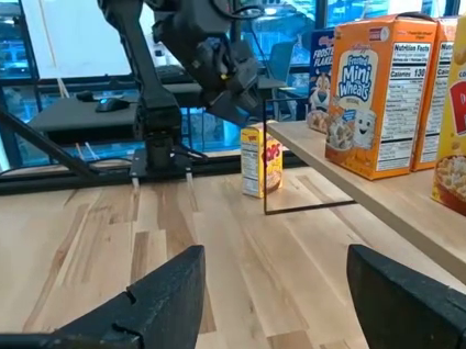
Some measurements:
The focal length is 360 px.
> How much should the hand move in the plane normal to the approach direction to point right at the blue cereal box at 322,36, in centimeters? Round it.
right: 8 centimeters, up: 9 centimeters
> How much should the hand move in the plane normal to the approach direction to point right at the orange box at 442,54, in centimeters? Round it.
right: 14 centimeters, up: 6 centimeters
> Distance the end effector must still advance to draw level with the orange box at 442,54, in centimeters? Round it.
20 centimeters
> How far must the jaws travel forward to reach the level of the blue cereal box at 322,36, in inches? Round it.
15 inches
